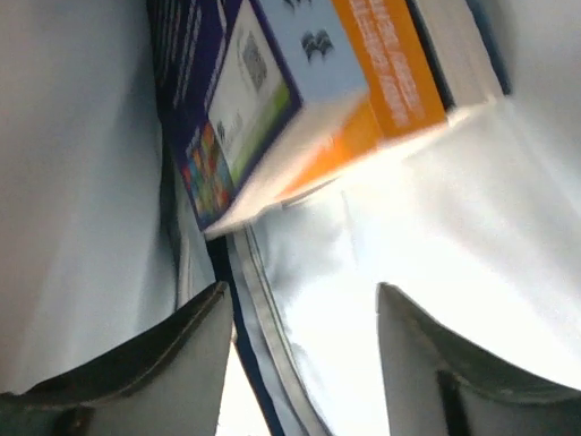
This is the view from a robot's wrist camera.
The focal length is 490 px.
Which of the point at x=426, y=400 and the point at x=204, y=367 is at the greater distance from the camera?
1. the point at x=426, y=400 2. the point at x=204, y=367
2.
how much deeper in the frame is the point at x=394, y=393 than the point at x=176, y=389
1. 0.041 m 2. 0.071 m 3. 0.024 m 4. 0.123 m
3.
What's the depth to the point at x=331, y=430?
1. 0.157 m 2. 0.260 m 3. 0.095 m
2.
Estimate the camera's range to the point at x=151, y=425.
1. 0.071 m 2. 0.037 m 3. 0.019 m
1.
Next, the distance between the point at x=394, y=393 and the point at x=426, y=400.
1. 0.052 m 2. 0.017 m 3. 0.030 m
3.
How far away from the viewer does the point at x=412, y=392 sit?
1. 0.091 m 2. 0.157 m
1.
